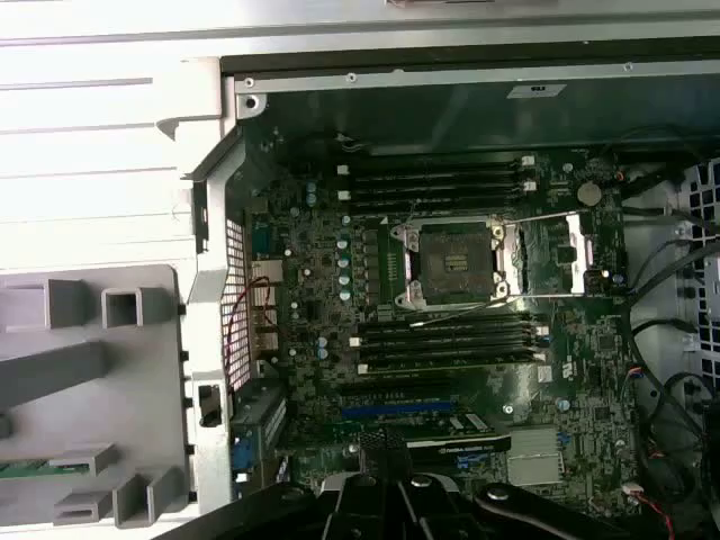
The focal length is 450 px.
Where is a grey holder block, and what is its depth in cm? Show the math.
Location: (141, 306)
Edges: (103, 308), (170, 305)
Apparent size = √((170 - 103)² + (308 - 305)²) = 67 px
Real size ≈ 5.3 cm
Depth = focal length · real size / apparent size = 450 · 5.3 / 67 = 35.6 cm
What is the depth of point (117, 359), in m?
0.37
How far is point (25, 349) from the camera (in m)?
0.37
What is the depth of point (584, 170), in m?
0.37
